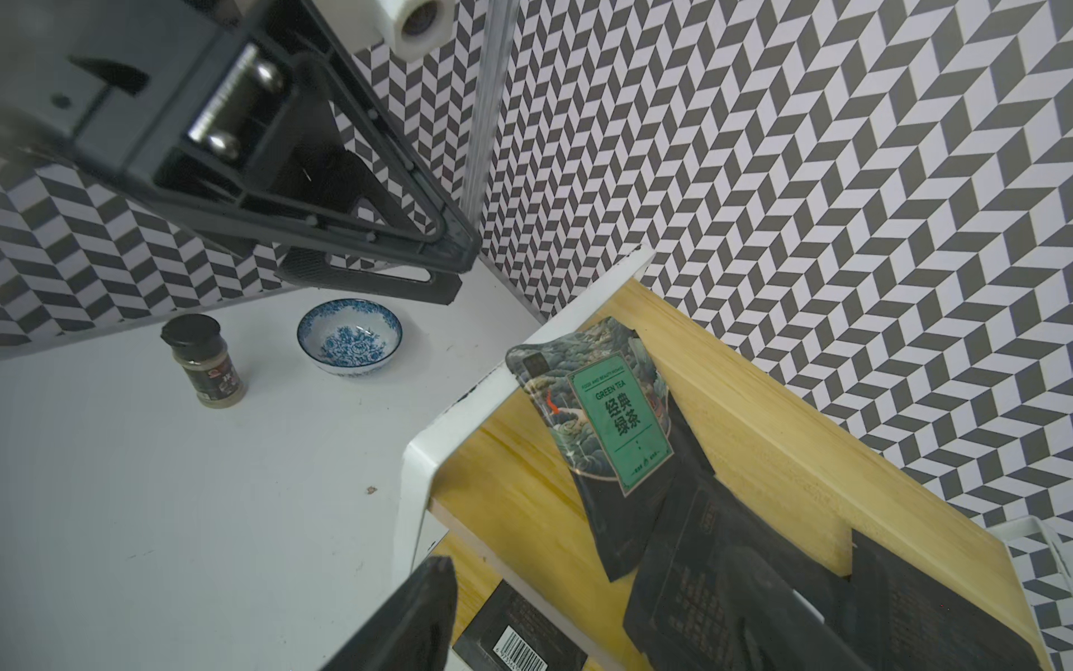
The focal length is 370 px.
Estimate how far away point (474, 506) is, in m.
0.134
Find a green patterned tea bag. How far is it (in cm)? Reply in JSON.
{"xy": [594, 385], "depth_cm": 16.3}
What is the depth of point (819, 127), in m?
0.376
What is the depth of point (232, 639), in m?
0.330
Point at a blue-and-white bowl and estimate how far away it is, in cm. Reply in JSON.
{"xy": [348, 331], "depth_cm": 57.5}
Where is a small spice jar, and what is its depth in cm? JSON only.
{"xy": [191, 331], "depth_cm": 39.1}
